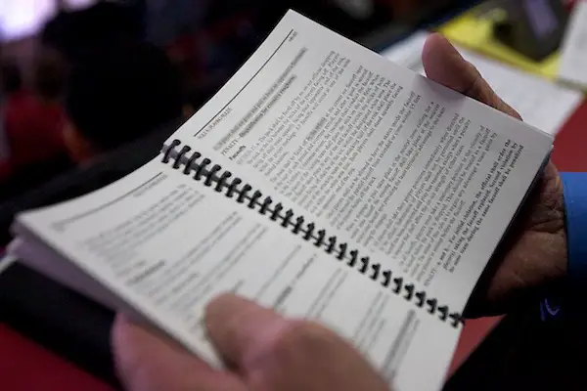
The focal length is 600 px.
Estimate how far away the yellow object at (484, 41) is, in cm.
118.8
